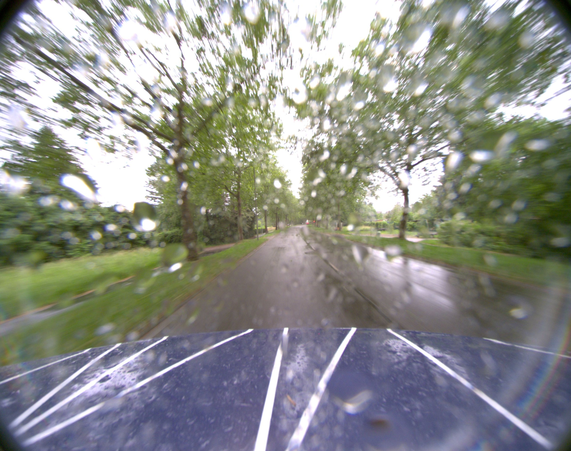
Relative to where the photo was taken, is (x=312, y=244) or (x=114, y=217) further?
(x=114, y=217)

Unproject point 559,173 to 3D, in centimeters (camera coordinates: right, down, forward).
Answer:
(1241, -245, 913)

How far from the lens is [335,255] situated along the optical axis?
1079 centimetres

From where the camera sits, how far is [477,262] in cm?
691

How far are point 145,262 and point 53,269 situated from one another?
4511 millimetres

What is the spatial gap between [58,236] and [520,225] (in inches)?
1311

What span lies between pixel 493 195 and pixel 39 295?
73.4 feet

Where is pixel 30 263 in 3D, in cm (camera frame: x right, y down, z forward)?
(-1855, 256, 1453)

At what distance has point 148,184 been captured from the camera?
136ft

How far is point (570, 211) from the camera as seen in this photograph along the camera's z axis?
11458 mm

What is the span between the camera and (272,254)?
11740mm

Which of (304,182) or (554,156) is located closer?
(554,156)

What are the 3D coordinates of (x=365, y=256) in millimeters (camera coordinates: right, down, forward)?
(3973, 1456, 10157)

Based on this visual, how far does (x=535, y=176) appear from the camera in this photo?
33.1ft

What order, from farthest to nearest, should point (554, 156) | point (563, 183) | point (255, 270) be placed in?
point (554, 156)
point (563, 183)
point (255, 270)

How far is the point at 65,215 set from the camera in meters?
16.6

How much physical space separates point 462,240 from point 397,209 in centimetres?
6075

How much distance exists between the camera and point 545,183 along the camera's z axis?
9.59m

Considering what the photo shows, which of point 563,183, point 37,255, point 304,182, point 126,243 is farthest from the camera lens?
point 304,182

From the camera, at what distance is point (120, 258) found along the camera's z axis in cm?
1716

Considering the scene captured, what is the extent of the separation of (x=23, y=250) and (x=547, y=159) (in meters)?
33.7

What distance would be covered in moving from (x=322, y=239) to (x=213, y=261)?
46.4 ft

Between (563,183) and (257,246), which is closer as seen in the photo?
(563,183)
